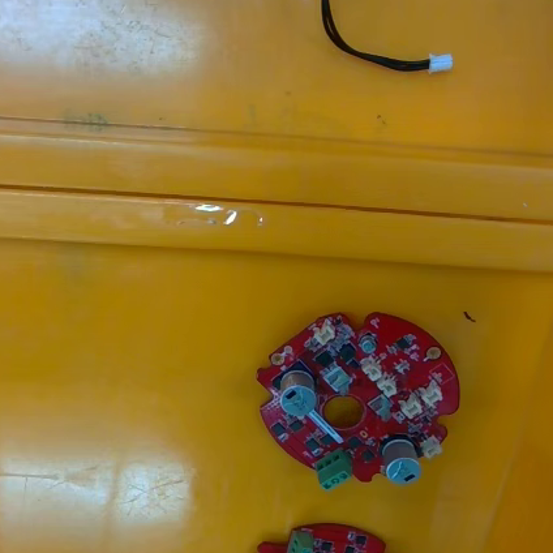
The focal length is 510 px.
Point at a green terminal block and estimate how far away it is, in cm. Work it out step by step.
Position in the image: (335, 467)
Endpoints: (318, 478), (350, 459)
Apparent span = √((350 − 318)² + (478 − 459)²) = 37 px
Actual span ≈ 1.9 cm
Distance from the camera = focal length × actual span / apparent span = 510 × 1.9 / 37 = 26.2 cm
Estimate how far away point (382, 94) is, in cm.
20.4
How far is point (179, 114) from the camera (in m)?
0.207
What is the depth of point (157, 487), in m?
0.272
